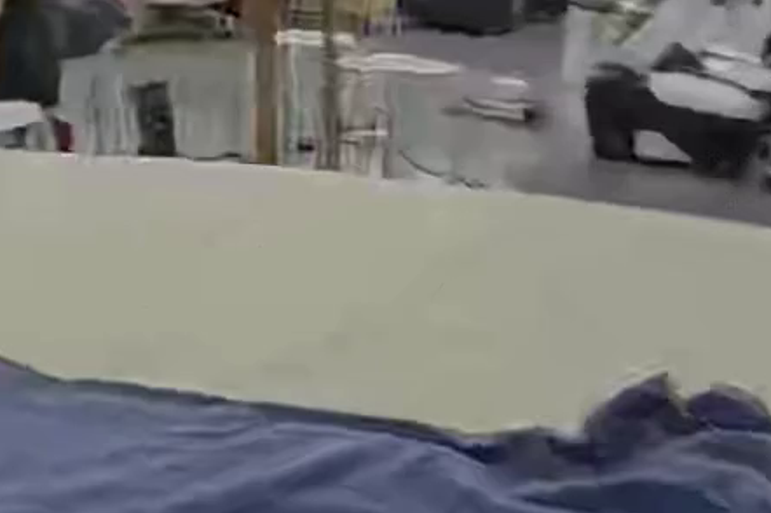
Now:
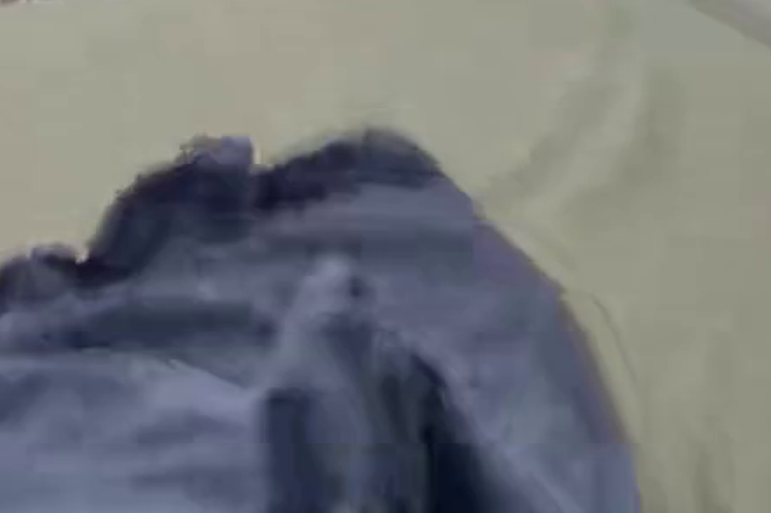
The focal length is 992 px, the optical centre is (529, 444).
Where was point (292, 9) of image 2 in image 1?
[620, 243]
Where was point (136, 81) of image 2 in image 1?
[513, 290]
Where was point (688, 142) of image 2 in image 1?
out of view
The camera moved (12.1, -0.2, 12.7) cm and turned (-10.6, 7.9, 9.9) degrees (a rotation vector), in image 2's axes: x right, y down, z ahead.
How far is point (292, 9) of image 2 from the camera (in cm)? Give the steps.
Match in image 1: (620, 243)
Lens distortion: too large to triangulate
Estimated depth: about 81.0 cm
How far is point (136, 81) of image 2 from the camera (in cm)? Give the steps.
Match in image 1: (513, 290)
Lens distortion: too large to triangulate
Estimated depth: about 63.8 cm
